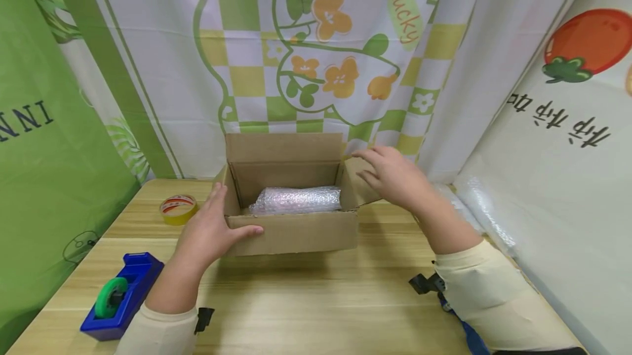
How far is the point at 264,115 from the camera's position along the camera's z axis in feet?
1.950

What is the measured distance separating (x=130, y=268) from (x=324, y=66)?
1.999 feet

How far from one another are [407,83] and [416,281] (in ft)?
1.574

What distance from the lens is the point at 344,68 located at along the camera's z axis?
548 mm

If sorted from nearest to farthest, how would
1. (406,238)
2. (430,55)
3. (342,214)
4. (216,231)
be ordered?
(216,231) → (342,214) → (430,55) → (406,238)

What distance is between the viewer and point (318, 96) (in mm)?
574

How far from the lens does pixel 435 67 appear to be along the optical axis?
54.6cm

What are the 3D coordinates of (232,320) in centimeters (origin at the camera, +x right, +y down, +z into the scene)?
(-14.9, 29.6, 44.3)

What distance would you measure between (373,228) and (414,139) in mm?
300

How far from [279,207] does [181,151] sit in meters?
0.372

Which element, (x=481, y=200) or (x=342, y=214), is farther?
(x=481, y=200)

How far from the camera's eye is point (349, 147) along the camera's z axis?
0.662 meters

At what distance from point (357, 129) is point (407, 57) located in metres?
0.202

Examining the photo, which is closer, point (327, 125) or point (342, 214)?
point (342, 214)

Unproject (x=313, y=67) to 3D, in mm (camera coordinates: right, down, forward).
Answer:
(2, -266, 521)

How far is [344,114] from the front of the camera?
608 mm

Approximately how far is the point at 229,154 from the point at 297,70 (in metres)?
0.255

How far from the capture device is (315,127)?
64.6 centimetres

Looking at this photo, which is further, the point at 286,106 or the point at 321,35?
the point at 286,106

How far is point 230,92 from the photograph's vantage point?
21.59 inches

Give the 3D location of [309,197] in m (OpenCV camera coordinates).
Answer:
(-0.006, 0.053, 0.556)

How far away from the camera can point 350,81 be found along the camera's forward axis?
0.558 meters

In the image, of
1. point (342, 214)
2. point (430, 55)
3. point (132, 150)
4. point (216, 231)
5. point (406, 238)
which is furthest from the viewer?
point (132, 150)
